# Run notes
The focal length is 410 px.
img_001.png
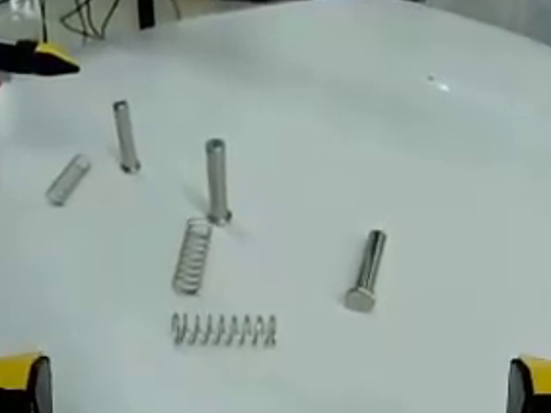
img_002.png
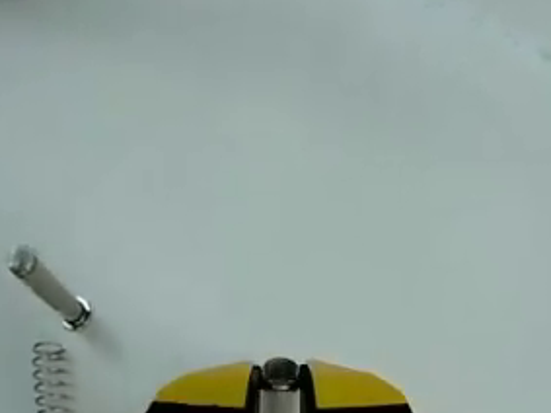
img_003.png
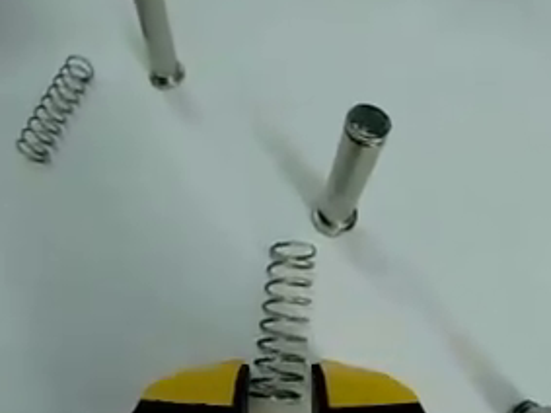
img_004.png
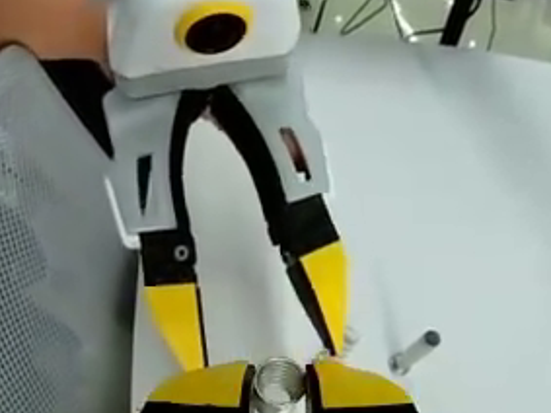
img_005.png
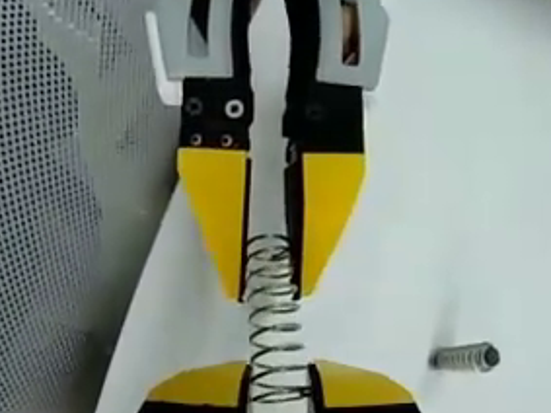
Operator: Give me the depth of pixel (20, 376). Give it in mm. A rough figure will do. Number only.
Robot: 178
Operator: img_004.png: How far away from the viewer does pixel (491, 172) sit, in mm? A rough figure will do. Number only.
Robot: 401
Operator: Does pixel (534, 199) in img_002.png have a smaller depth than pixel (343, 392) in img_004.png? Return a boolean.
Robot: false
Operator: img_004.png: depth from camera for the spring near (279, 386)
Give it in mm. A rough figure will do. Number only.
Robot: 121
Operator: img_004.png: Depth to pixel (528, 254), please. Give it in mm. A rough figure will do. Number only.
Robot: 339
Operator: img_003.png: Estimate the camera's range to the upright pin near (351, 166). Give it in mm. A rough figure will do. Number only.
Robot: 112
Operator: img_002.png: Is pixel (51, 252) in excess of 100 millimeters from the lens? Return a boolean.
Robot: true
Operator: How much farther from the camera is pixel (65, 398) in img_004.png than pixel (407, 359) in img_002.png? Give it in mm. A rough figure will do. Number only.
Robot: 45
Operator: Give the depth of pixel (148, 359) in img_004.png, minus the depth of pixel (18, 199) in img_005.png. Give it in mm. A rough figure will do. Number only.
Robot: 86
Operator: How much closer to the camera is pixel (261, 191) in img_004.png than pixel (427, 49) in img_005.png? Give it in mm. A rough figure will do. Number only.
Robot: 131
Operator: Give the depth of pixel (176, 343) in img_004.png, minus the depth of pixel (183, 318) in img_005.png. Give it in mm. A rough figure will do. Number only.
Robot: -67
